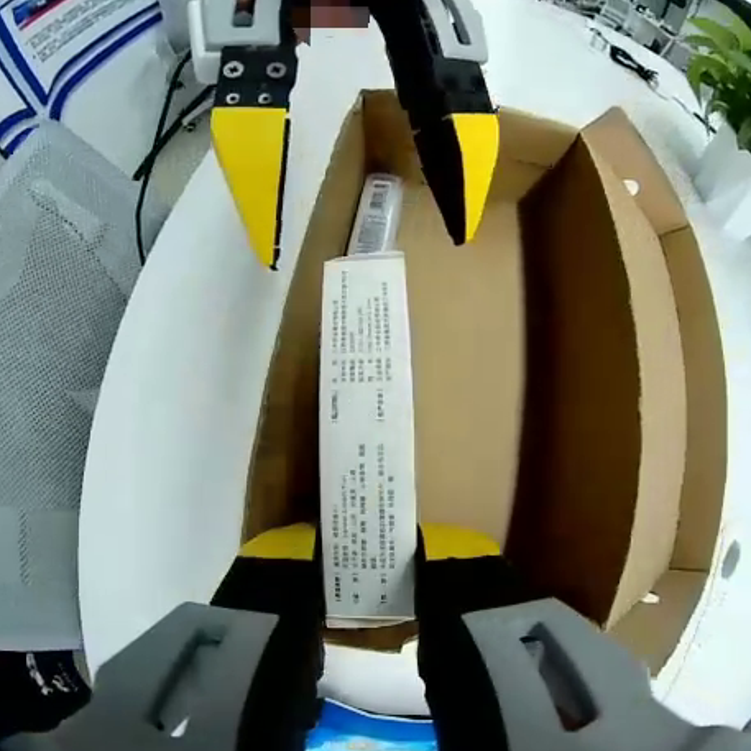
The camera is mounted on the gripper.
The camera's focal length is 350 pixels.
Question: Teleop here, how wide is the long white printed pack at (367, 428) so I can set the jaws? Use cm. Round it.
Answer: 3 centimetres, roughly.

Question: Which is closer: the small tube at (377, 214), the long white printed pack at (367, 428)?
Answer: The long white printed pack is closer to the camera.

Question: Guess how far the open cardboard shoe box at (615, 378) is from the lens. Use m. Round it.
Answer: Somewhere near 0.14 metres.

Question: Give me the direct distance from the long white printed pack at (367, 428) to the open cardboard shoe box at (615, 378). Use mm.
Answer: That's roughly 124 millimetres.

